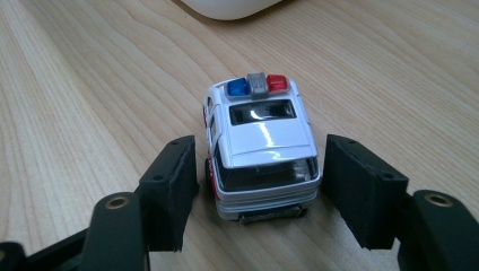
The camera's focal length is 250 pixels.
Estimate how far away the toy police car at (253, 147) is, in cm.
8.5
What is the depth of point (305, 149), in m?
0.083
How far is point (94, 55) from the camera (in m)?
0.150
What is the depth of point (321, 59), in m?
0.147
